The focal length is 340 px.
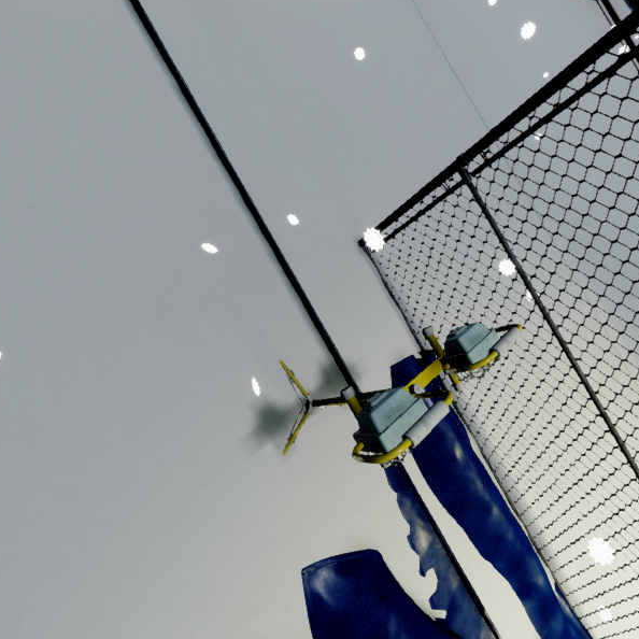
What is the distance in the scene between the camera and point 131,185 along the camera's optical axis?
302cm

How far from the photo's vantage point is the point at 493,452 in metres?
3.91

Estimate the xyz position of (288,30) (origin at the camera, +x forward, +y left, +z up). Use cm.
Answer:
(428, 38, 365)

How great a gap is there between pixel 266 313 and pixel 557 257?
5438 millimetres

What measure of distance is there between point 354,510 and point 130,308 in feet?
8.50

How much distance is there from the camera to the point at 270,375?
3123mm

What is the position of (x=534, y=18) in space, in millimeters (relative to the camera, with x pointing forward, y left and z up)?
(9726, -6299, 8812)

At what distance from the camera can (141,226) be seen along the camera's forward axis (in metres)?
2.96

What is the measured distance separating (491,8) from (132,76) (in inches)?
382

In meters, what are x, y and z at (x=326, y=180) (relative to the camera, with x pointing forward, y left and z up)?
(3.86, -0.08, 1.58)

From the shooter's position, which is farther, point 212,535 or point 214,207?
point 214,207

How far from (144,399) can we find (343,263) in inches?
88.1

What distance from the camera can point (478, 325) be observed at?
1.99 m

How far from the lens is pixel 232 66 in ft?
12.2

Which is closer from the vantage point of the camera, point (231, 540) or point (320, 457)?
point (231, 540)

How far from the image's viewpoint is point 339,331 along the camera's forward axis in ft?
11.2

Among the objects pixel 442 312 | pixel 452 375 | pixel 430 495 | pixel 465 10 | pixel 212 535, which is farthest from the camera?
pixel 465 10

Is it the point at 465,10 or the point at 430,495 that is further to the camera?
the point at 465,10

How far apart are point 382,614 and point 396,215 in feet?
11.0

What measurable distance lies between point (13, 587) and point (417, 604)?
3.07m

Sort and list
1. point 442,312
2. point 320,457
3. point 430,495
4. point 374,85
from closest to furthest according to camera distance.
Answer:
point 320,457 → point 430,495 → point 442,312 → point 374,85

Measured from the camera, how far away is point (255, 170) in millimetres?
3475

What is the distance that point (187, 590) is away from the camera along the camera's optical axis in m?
2.45
